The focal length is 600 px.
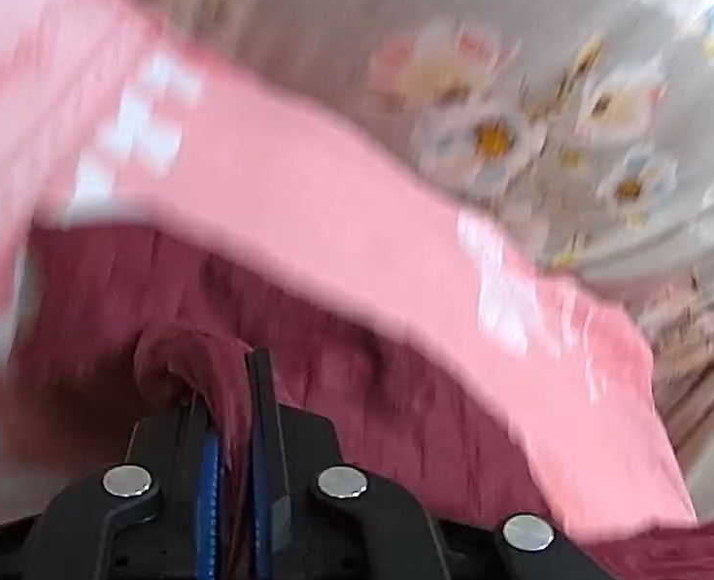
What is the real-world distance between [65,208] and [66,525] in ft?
1.420

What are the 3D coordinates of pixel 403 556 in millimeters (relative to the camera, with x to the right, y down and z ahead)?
(7, 33, 69)

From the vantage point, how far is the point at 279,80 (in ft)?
2.670

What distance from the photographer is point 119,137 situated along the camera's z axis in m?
0.557

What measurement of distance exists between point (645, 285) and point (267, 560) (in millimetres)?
1218

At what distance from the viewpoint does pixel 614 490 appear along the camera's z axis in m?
0.747

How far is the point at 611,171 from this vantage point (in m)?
0.959

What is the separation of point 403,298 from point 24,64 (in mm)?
501

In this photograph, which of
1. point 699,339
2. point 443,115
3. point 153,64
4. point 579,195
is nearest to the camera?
point 153,64

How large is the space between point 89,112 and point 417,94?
0.474 meters

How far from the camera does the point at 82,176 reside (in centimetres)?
48.0

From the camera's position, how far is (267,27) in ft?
2.439

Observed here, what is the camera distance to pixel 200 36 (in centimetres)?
75.2

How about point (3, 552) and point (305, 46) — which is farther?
point (305, 46)

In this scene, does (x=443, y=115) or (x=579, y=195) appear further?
(x=579, y=195)

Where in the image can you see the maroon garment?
(391, 383)

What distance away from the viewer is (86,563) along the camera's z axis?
60mm

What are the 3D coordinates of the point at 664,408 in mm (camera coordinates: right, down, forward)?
(738, 296, 1268)
